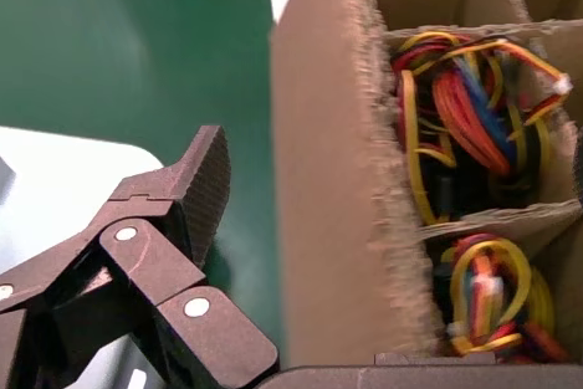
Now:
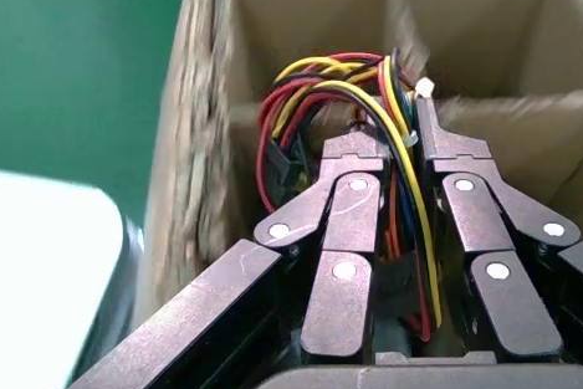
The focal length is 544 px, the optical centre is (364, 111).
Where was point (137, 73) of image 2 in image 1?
[153, 41]
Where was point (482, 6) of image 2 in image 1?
out of view
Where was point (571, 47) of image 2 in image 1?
out of view
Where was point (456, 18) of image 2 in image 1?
out of view
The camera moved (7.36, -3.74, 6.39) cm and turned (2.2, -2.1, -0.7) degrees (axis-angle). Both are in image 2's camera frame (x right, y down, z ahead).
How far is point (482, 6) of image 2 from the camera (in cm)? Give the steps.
In image 1: out of view, so can't triangulate
Depth by eye ≈ 28.9 cm
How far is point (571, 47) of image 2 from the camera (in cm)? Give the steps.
In image 1: out of view, so can't triangulate
Depth by eye ≈ 26.1 cm
